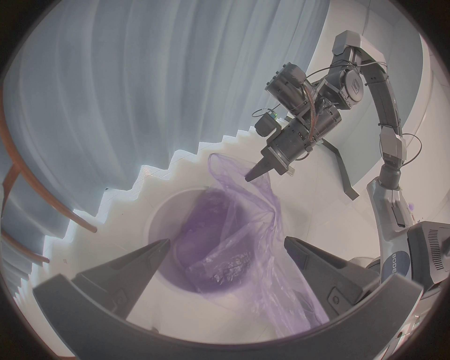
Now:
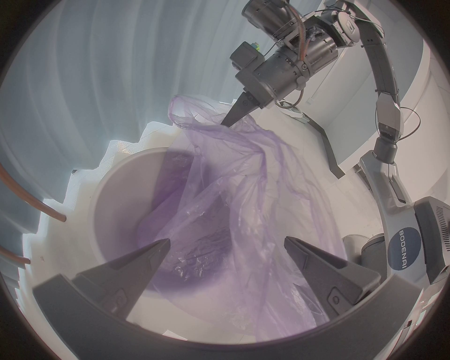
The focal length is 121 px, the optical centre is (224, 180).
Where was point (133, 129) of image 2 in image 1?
[164, 157]
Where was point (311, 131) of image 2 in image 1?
[326, 152]
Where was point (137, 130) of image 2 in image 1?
[167, 158]
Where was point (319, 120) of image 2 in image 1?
[332, 140]
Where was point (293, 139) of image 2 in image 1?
[307, 163]
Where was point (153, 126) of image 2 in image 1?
[179, 154]
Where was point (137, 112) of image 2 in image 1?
[168, 144]
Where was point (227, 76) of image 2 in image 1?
[245, 108]
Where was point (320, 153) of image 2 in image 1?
[334, 175]
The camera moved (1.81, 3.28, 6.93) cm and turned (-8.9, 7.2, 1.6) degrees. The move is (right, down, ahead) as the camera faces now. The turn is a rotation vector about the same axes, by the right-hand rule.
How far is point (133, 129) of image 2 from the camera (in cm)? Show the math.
In image 1: (164, 157)
Lens distortion: too large to triangulate
Depth by eye ≈ 38.5 cm
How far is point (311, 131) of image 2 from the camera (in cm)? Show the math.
In image 1: (326, 152)
Lens distortion: too large to triangulate
Depth by eye ≈ 138.7 cm
